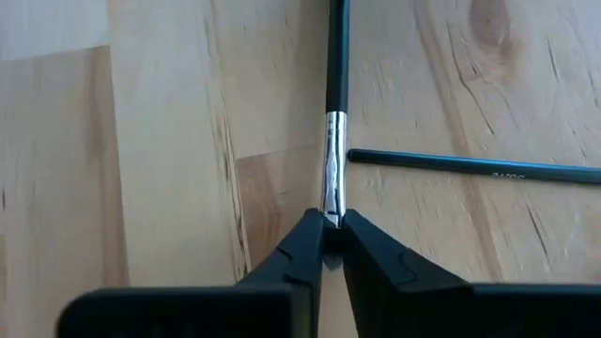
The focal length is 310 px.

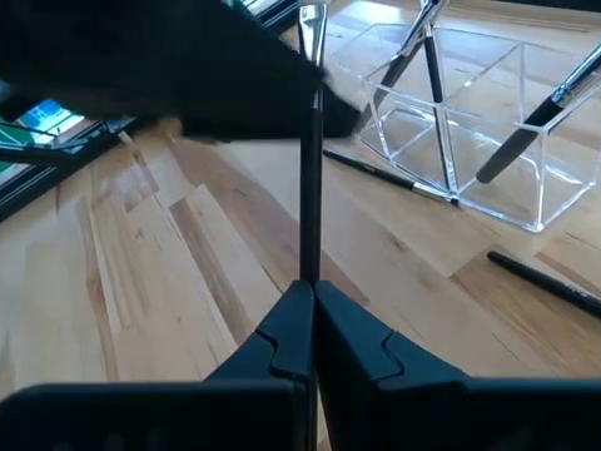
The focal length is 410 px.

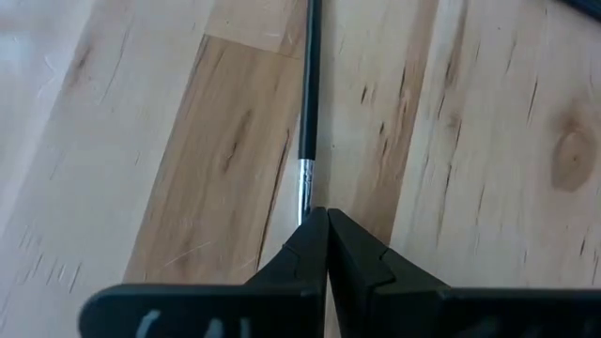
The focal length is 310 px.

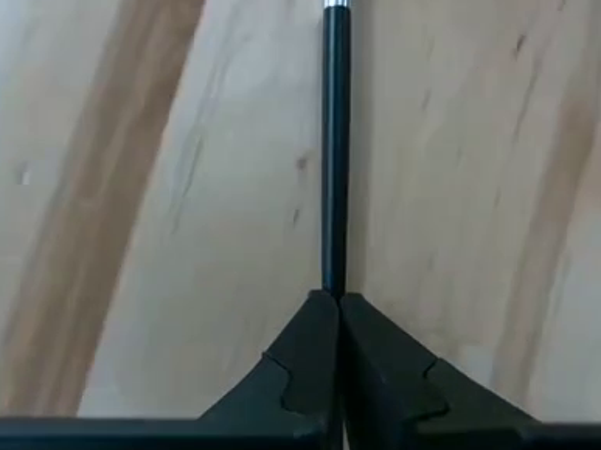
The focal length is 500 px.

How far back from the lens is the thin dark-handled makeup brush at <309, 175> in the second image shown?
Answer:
10.8 centimetres
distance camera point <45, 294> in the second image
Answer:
38.8 centimetres
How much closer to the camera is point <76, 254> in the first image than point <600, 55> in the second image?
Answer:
10.5 centimetres
